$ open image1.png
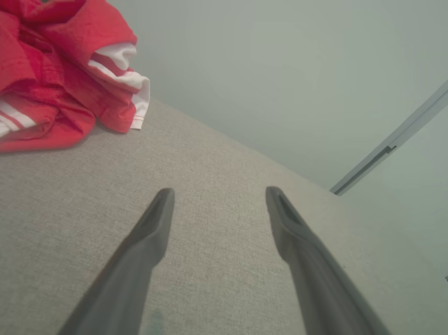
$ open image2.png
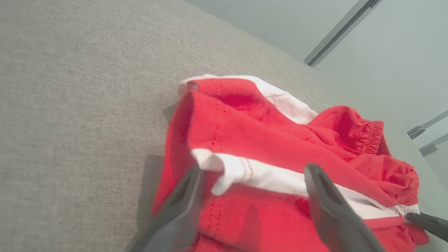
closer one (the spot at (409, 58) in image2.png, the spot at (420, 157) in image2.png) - the spot at (420, 157) in image2.png
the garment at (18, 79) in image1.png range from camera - 7 inches
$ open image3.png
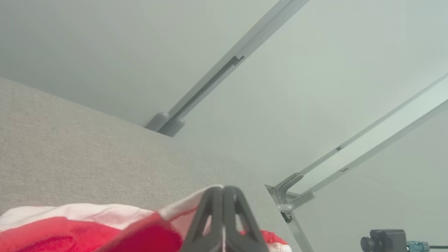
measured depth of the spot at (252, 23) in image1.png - 23 inches
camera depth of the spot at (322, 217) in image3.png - 54 inches
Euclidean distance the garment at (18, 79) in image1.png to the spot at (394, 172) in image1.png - 40 inches
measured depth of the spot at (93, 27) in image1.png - 7 inches
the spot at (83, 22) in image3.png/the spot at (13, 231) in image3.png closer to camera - the spot at (13, 231) in image3.png
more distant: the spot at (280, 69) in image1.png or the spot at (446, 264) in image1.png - the spot at (446, 264) in image1.png
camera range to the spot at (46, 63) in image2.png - 6 inches
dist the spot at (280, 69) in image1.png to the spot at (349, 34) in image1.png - 8 inches
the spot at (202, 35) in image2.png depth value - 11 inches
